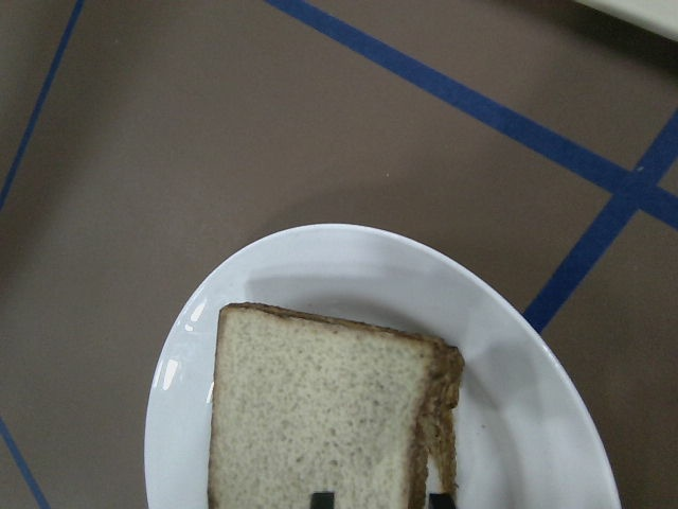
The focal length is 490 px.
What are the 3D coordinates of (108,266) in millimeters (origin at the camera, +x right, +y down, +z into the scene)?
(-159, 9, 335)

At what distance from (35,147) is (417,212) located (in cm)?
33.0

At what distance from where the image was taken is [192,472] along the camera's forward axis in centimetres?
25.9

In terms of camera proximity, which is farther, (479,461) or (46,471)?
(46,471)

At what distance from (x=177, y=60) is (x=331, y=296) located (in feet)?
0.634

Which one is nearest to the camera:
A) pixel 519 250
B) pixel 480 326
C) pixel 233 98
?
pixel 480 326

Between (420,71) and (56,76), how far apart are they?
0.995 ft

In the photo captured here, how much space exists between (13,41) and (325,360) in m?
0.421

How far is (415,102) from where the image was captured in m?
0.229

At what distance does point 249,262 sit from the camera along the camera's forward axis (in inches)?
9.30

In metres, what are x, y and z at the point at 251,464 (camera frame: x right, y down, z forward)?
(-0.038, 0.090, 0.209)

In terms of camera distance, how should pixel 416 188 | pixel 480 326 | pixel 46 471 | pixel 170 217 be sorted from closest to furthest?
pixel 480 326, pixel 416 188, pixel 170 217, pixel 46 471

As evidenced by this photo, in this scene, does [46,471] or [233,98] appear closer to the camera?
[233,98]

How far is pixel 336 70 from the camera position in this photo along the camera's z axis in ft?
0.827

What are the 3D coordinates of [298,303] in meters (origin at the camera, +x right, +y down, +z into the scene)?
(-0.020, 0.024, 0.235)

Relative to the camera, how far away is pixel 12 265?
399 millimetres

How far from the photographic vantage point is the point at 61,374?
0.356m

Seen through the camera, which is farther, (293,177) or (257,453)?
(293,177)

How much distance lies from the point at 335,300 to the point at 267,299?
0.036m

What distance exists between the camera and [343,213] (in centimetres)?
24.5

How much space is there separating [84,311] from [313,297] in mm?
205

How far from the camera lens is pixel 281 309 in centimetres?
21.5

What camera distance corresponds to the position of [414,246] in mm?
188
